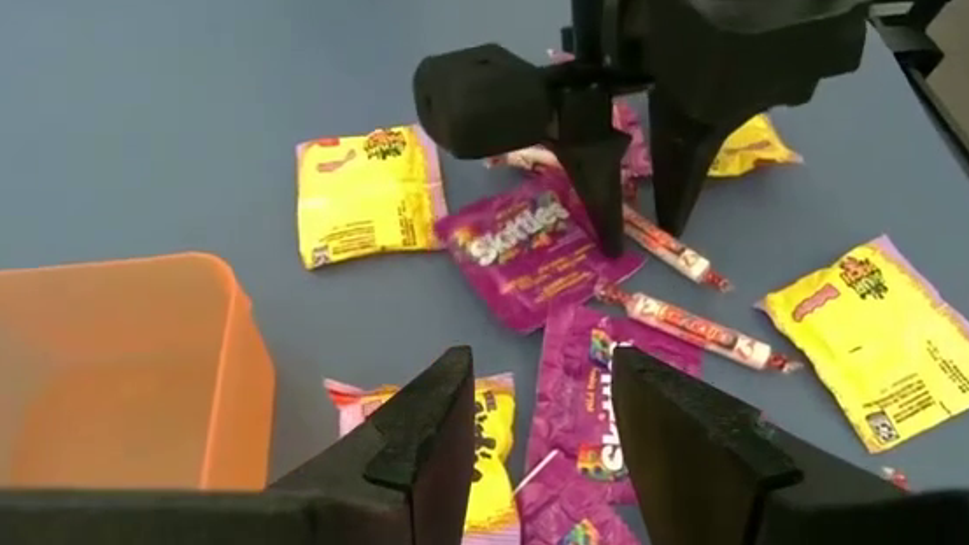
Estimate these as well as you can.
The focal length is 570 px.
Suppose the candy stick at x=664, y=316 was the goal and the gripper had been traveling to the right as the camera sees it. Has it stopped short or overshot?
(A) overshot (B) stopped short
B
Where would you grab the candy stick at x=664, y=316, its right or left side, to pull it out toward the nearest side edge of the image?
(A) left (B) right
B
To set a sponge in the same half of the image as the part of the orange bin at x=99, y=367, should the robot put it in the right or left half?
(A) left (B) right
A
